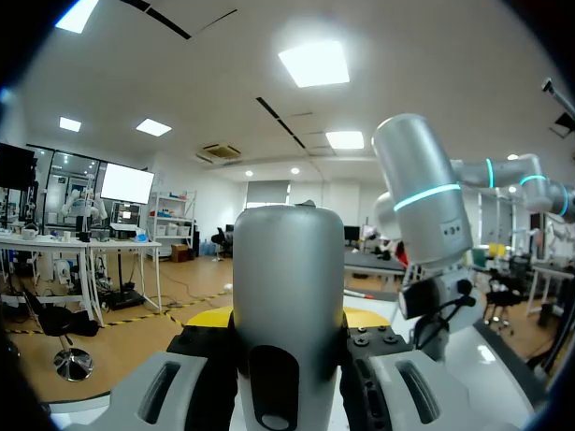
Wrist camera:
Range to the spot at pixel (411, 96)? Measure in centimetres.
171.2 cm

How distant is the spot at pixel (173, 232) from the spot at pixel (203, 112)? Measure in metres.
2.862 m

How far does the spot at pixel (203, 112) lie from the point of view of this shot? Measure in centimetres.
254.6 cm

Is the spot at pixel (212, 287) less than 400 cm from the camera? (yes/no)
Yes

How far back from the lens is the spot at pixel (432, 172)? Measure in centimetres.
17.5 cm

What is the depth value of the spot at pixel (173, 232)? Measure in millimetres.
4101 mm

